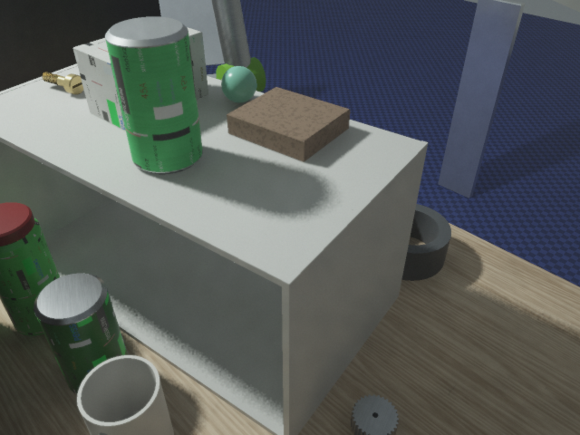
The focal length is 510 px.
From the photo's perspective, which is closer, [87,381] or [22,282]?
[87,381]

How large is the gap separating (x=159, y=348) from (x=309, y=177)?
27.1 centimetres

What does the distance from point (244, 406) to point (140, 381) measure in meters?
0.106

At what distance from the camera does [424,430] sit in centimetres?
50.0

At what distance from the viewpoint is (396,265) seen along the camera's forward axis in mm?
576

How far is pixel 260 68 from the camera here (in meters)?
0.851

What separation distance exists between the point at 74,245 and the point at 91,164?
0.274 meters

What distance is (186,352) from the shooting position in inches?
22.23

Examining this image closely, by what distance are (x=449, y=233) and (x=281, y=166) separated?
29.7 centimetres

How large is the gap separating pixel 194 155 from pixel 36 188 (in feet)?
1.099

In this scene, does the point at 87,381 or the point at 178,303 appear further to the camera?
the point at 178,303

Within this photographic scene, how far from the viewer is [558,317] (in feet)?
2.015

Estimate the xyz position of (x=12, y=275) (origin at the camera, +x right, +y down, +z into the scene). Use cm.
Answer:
(-28.9, 6.1, 52.5)

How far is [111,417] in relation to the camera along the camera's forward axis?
49.3 centimetres

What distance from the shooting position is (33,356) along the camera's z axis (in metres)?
0.567

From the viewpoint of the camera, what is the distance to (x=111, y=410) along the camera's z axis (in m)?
0.489

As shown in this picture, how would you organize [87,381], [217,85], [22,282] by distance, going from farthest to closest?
[217,85], [22,282], [87,381]

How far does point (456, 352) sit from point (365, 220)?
0.238 metres

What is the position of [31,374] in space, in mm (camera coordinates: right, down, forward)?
(-281, 171, 548)

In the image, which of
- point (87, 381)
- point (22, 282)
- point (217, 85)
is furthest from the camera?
point (217, 85)

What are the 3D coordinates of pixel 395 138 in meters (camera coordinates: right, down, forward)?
(0.107, -0.080, 0.513)

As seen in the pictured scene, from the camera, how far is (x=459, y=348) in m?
0.578
